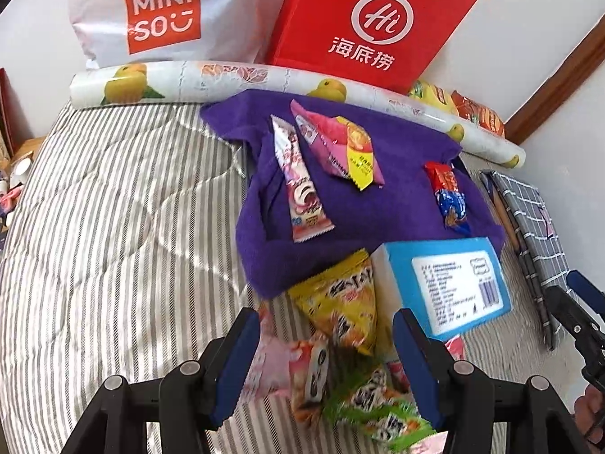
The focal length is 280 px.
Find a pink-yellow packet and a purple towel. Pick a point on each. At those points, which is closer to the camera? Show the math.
Pink-yellow packet: pixel (344, 146), depth: about 24.8 cm
Purple towel: pixel (376, 223), depth: about 29.0 cm
Comparison: 24.8 < 29.0
Answer: pink-yellow packet
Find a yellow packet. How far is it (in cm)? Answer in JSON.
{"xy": [344, 294], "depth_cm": 19.7}
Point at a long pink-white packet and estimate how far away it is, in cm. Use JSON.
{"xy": [297, 186], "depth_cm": 24.0}
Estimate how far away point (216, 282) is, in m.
0.20
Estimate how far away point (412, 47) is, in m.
0.31
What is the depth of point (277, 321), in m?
0.21
